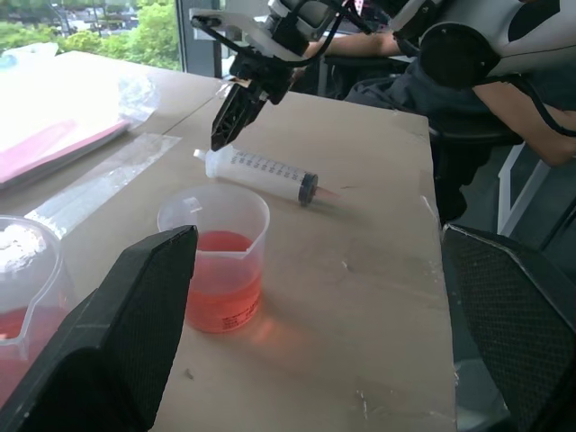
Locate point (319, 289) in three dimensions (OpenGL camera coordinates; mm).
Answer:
(27, -63, -312)

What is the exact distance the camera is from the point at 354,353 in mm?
265

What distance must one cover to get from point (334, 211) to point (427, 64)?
172 millimetres

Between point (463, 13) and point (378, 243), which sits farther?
point (378, 243)

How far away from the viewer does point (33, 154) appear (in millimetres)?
432

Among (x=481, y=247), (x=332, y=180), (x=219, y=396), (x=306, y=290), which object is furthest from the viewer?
(x=332, y=180)

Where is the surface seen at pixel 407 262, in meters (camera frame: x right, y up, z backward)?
(0.116, -0.043, -0.346)

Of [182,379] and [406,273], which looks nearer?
[182,379]

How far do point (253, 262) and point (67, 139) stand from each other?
14.60 inches

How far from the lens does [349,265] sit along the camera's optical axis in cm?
33.7

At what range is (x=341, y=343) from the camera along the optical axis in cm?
27.1

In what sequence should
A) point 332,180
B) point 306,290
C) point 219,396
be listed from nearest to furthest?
point 219,396 < point 306,290 < point 332,180

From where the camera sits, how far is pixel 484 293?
8.0cm

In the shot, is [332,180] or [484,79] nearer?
[484,79]

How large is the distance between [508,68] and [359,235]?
198 mm

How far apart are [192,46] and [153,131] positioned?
2.061 ft

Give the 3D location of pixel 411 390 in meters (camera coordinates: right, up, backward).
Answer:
(0.086, -0.120, -0.246)

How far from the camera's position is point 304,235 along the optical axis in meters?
0.37

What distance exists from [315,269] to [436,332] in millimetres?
113

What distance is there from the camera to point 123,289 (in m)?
0.06

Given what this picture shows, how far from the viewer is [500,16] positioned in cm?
27.7

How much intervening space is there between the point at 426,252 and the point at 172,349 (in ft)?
1.07

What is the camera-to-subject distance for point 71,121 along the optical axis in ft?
1.67
